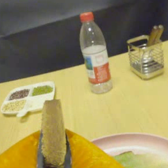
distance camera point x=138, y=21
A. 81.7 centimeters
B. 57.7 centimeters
A.
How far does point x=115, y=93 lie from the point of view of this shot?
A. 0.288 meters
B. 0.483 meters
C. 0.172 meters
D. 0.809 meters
B.
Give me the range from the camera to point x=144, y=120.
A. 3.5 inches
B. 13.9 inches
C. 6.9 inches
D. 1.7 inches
B.
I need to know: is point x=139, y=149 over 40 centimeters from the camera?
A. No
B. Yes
A.
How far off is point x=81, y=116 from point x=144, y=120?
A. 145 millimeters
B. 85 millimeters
A.
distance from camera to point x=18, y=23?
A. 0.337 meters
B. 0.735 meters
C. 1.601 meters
B.
